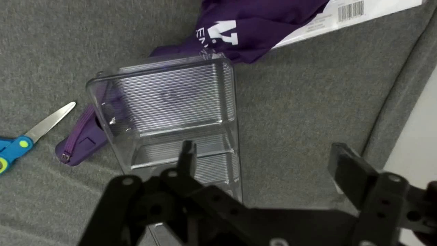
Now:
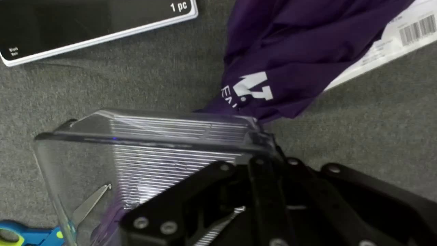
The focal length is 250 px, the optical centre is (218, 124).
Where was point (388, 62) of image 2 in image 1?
[326, 32]
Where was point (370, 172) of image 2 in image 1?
[300, 121]
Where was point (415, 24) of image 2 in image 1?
[349, 5]
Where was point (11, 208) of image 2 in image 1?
out of view
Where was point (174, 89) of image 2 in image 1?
[152, 22]
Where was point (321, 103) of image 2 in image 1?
[272, 57]
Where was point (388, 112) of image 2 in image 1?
[319, 74]
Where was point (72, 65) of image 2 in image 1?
out of view
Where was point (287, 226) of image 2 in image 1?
on the gripper
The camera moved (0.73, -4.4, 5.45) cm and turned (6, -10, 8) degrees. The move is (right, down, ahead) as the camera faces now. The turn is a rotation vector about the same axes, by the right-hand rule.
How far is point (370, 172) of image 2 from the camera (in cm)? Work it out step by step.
In image 1: (300, 121)
Lens distortion: small
Corrected for the turn = (300, 121) rotated by (-6, 10, -8) degrees = (352, 132)
Disparity in y = 132 − 172 = -40 px
Pixels from centre = 132 − 124 = 8 px
Depth = (focal length × move down − pixels from centre × move ahead) / disparity = (250 × (-4.4) − 8 × 5.45) / (-40) = (-1100 − 43.6) / (-40) = -1143.6 / (-40) = 28.6 cm
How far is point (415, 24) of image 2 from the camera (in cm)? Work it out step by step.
In image 1: (349, 5)
Lens distortion: small
Corrected for the turn = (349, 5) rotated by (-6, 10, -8) degrees = (384, 4)
Disparity in x = 384 − 415 = -31 px
Pixels from centre = 384 − 218 = 166 px
Depth = (focal length × move right − pixels from centre × move ahead) / disparity = (250 × 0.73 − 166 × 5.45) / (-31) = (182.5 − 904.7) / (-31) = -722.2 / (-31) = 23.3 cm
